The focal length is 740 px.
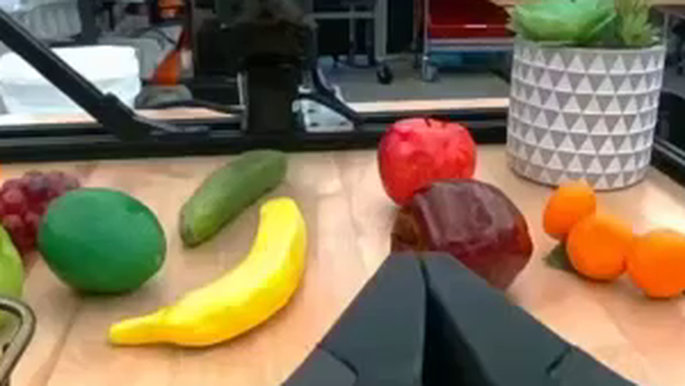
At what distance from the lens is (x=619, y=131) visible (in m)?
0.626

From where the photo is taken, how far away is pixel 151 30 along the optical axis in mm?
2954

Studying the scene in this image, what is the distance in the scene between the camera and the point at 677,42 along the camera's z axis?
11.114 ft

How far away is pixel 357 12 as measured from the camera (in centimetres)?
442.3

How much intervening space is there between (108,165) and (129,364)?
0.351 meters

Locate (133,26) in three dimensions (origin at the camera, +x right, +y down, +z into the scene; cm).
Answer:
(-84.6, -67.7, 296.0)

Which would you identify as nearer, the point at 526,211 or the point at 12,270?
the point at 12,270

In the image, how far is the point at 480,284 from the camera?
0.094m

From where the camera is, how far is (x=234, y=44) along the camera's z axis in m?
0.712

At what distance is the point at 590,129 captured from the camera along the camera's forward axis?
62.4 cm

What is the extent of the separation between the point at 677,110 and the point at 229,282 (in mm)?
551

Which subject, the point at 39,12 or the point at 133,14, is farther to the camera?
the point at 133,14

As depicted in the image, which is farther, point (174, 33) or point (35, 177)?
point (174, 33)

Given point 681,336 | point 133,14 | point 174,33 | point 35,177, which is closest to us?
point 681,336

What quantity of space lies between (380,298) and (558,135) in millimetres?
582

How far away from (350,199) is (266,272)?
0.200 m

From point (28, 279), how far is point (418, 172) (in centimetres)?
29.2

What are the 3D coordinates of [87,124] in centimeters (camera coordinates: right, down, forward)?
(-26.6, -7.2, 76.9)

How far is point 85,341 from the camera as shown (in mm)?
439

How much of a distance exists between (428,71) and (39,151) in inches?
156.51

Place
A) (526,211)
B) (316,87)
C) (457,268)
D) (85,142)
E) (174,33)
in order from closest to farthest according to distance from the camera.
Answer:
(457,268), (526,211), (85,142), (316,87), (174,33)

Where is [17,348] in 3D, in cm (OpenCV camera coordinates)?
(-9.6, 4.6, 22.0)

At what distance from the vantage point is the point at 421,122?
1.956 feet
